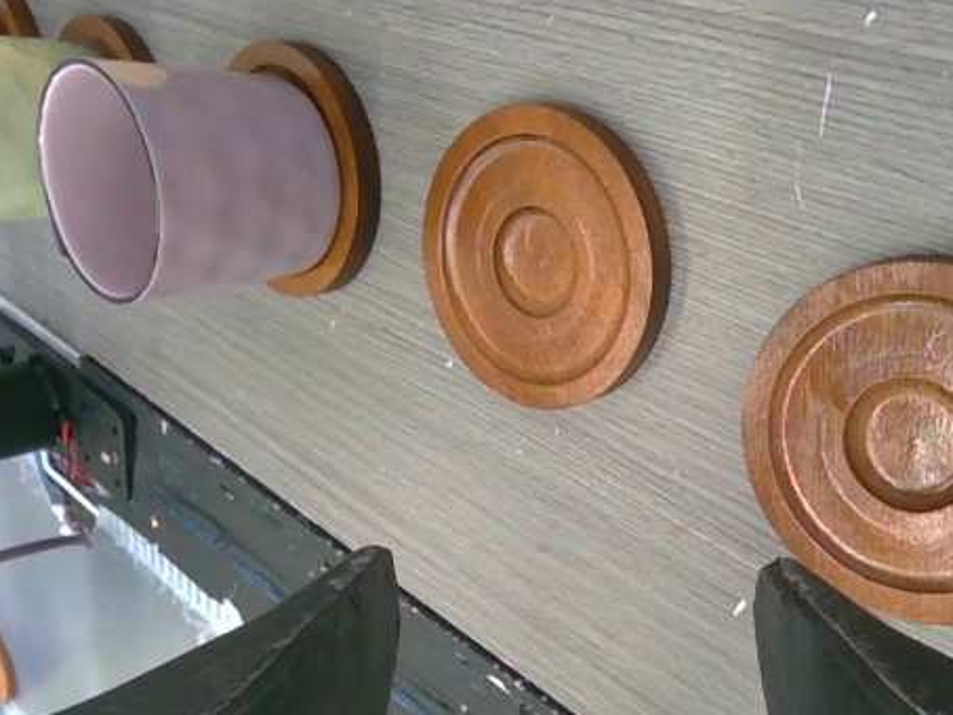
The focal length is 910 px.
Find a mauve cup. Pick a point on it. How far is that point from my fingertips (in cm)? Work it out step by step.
Where the fingertips would meet: pixel (574, 573), depth ≈ 14.9 cm
Mauve cup: pixel (192, 179), depth ≈ 32.6 cm
Ahead = object depth − fingertip depth = 32.6 − 14.9 = 17.7 cm
Right of the fingertips ≈ -14.1 cm
Down from the fingertips ≈ -12.0 cm
Straight-line distance = √(ahead² + right² + down²) = √(17.7² + (-14.1)² + (-12.0)²) = 25.6 cm
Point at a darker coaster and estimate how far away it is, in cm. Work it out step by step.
Position in the image: (545, 226)
Edge pixels: (545, 106), (545, 406)
Apparent span = 406 − 106 = 300 px
True span ≈ 10.7 cm
Distance from the camera = focal length × true span / apparent span = 910 × 10.7 / 300 = 32.5 cm
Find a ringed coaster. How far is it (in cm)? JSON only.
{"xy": [291, 62], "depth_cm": 37.8}
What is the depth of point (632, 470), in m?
0.345
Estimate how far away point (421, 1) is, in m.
0.341
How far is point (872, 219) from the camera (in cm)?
26.3
